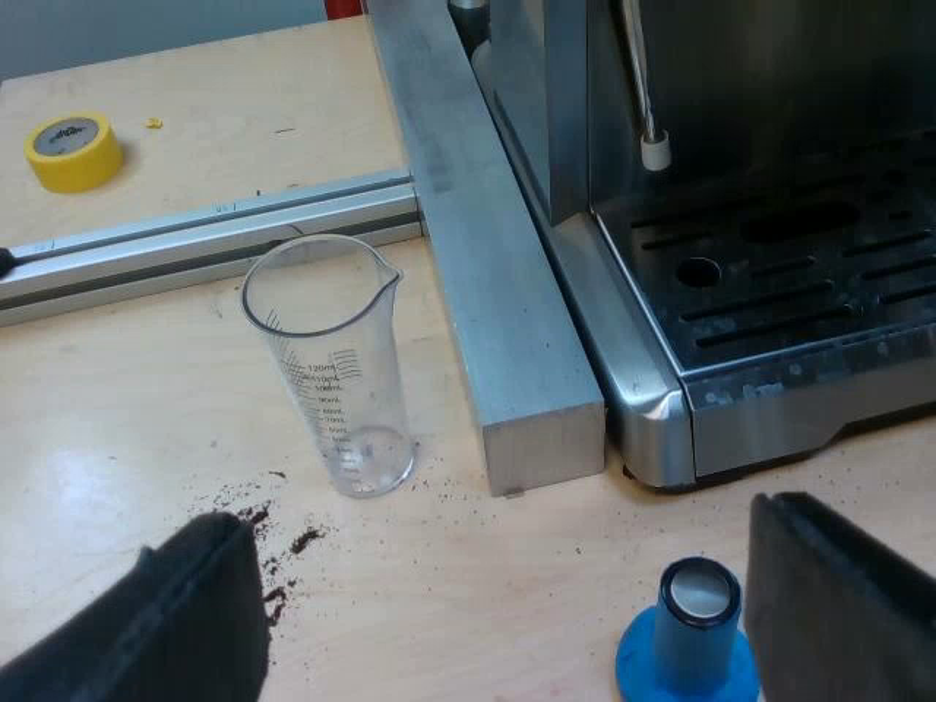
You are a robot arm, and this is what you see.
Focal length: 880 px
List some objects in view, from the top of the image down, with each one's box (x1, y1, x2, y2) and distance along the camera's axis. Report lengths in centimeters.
1. silver espresso machine: [472, 0, 936, 488], 41.8 cm
2. rectangular metal bar: [367, 0, 605, 494], 35.7 cm
3. yellow tape roll: [25, 111, 123, 193], 55.9 cm
4. rectangular metal bar: [10, 170, 411, 263], 49.5 cm
5. rectangular metal bar: [0, 184, 421, 325], 47.8 cm
6. clear plastic measuring cup: [241, 234, 414, 497], 35.7 cm
7. blue coffee tamper: [616, 557, 759, 702], 28.1 cm

